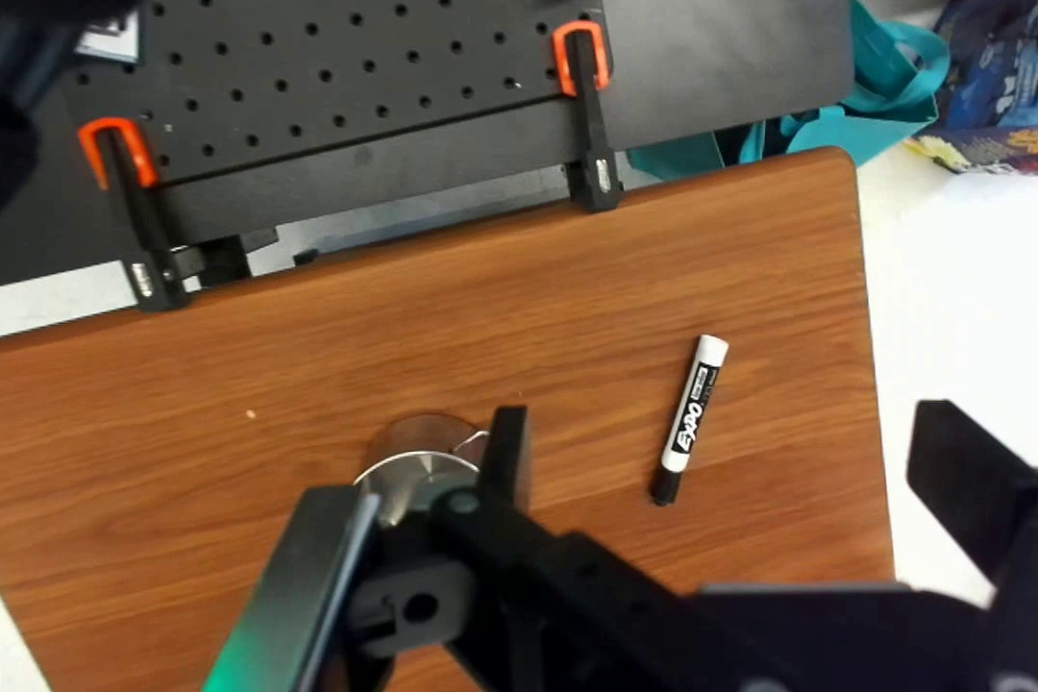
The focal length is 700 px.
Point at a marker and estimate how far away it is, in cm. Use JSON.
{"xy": [691, 419], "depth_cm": 47.5}
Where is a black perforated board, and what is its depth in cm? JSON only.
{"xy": [371, 86], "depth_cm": 41.4}
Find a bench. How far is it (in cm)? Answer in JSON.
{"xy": [602, 279], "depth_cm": 45.2}
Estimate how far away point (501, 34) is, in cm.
41.4
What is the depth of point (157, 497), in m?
0.450
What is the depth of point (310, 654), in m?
0.082
